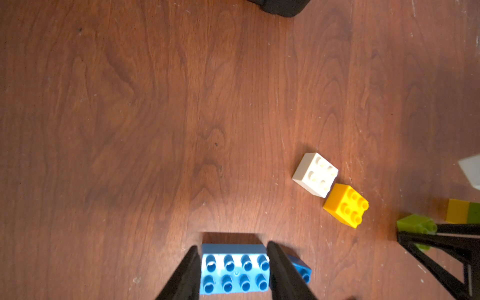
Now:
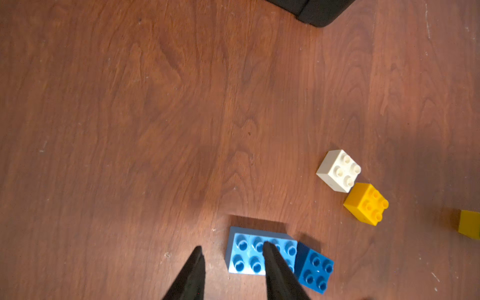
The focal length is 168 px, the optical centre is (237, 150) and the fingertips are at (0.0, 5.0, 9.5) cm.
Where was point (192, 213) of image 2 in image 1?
[159, 235]
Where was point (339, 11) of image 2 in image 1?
out of view
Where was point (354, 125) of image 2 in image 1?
[332, 123]
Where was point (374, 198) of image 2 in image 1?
[353, 200]
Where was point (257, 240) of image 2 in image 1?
[227, 258]
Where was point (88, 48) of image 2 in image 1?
[23, 68]
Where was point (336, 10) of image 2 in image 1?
out of view
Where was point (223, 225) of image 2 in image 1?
[194, 243]
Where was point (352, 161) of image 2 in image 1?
[328, 163]
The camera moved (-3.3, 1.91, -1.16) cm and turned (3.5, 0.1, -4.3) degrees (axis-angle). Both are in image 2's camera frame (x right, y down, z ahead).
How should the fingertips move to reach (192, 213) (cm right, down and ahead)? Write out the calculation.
In image 1: (159, 235)
Lens distortion: small
Without the rotation = (159, 235) rotated by (-3.5, -0.1, 4.3) degrees = (149, 242)
Shift in x = 149 − 192 = -43 px
Pixels from centre = 149 − 237 = -88 px
Depth = (focal length × move right − pixels from centre × move ahead) / shift = (168 × (-3.3) − (-88) × (-1.16)) / (-43) = (-554.4 − 102.08) / (-43) = -656.48 / (-43) = 15.3 cm
Right of the camera ≈ -4.2 cm
Down from the camera ≈ 5.3 cm
Offset = (right, down, depth) − fingertips = (-4.2, 5.3, 15.3) − (0.0, 5.0, 9.5) = (-4.2, 0.3, 5.8) cm
Would closing now pinch that exact spot? no
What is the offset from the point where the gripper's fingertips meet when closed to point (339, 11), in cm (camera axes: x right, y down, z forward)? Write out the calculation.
In image 1: out of view, so can't triangulate
Depth by eye ≈ 17.6 cm
Right of the camera ≈ 10.6 cm
Down from the camera ≈ -13.8 cm
Offset = (right, down, depth) − fingertips = (10.6, -13.8, 17.6) − (0.0, 5.0, 9.5) = (10.6, -18.8, 8.1) cm
Would closing now pinch that exact spot? no
